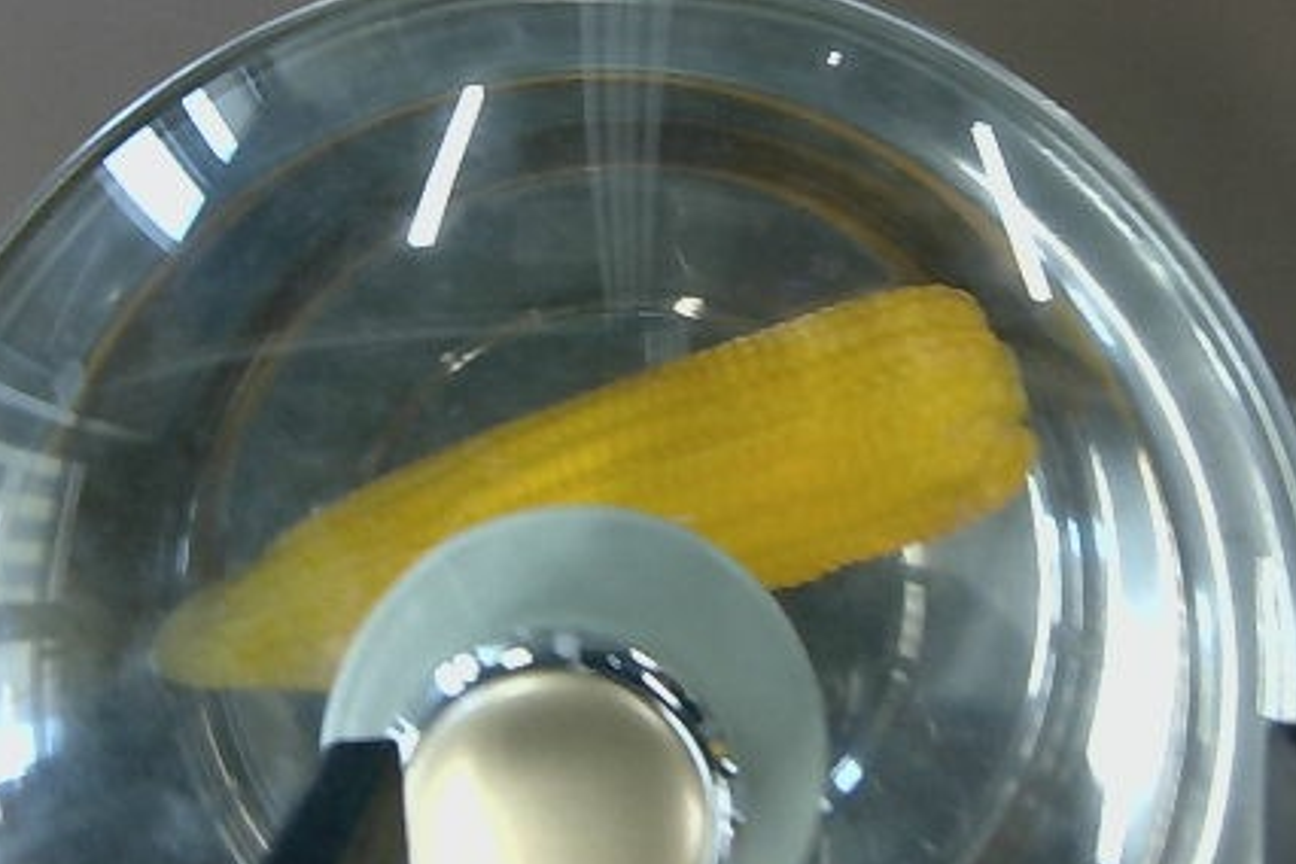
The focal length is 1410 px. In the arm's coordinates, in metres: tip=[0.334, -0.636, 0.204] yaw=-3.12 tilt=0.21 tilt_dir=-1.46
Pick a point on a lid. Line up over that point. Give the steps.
Lid: pixel (579, 132)
Spot straight below the gripper: (812, 695)
Gap right in the picture: about -0.040 m
Gap up in the picture: about 0.092 m
Picture right, in the arm's axes = (cos(yaw), sin(yaw)) = (cos(-3.12), sin(-3.12)) = (-1.000, -0.022)
Picture up, in the arm's axes = (-sin(yaw), cos(yaw)) = (0.022, -1.000)
Move = gap right * picture right + gap up * picture up = -0.040 * (-1.000, -0.022) + 0.092 * (0.022, -1.000) = (0.042, -0.091) m
New position = tip + move = (0.334, -0.636) + (0.042, -0.091) = (0.376, -0.727) m
Distance to move = sqrt(0.042^2 + (-0.091)^2) = 0.100 m
Already lined up (within 0.02 m)? 0.100 >= 0.02, so no
